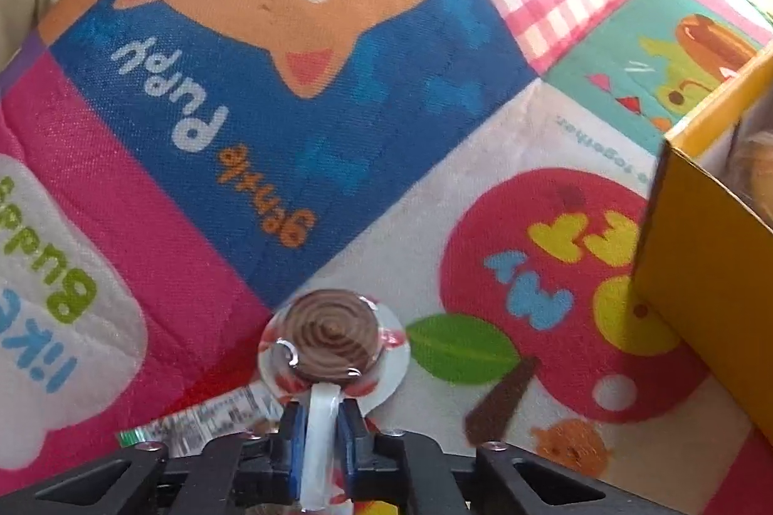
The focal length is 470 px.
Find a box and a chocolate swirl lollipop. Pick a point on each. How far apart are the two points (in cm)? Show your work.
Box: pixel (714, 269), depth ≈ 11.1 cm
Chocolate swirl lollipop: pixel (331, 326), depth ≈ 15.9 cm
Offset across the image ≈ 12.5 cm
Depth offset = 15.9 − 11.1 = 4.8 cm
Straight-line distance = √(offset across the image² + depth offset²) = √(12.5² + 4.8²) = 13.4 cm
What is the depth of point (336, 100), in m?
0.197
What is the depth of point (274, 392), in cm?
16.1
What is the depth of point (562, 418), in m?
0.151
